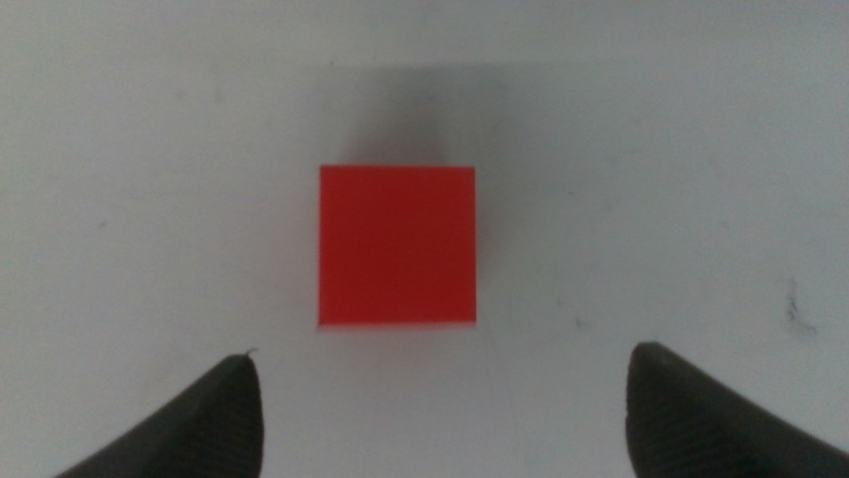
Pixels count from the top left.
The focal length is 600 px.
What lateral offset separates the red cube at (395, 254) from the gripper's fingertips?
1.3 cm left
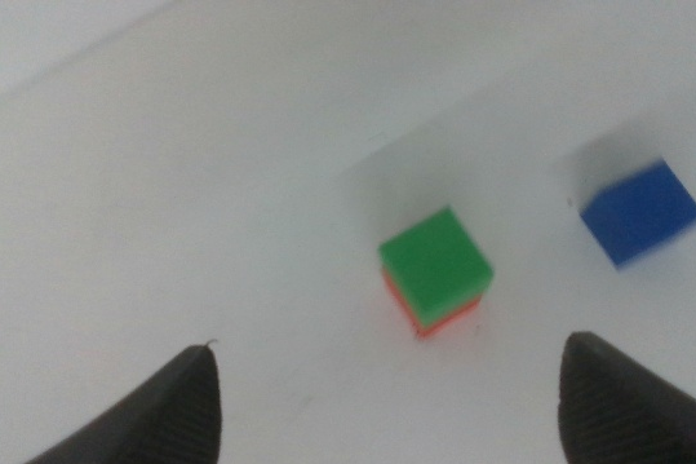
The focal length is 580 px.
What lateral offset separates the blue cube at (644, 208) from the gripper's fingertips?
17.8 cm right
